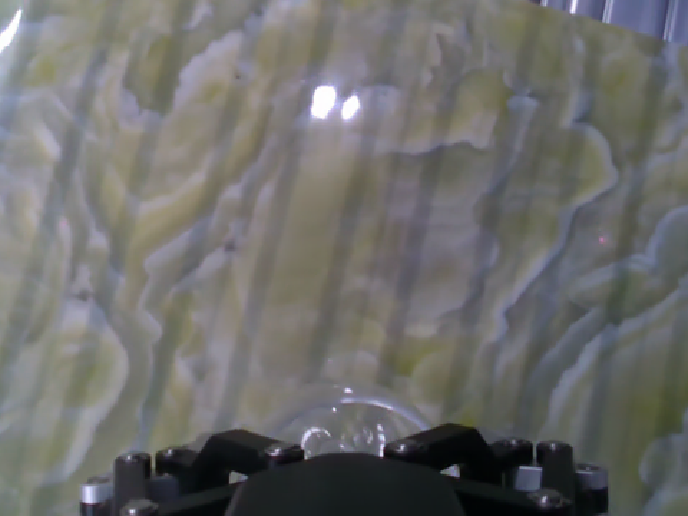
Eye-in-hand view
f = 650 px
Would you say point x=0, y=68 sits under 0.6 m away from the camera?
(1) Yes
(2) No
1
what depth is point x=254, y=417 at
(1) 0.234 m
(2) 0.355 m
2
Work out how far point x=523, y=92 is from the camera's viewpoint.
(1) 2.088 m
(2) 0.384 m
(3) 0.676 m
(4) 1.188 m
2
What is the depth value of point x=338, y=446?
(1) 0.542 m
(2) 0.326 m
2
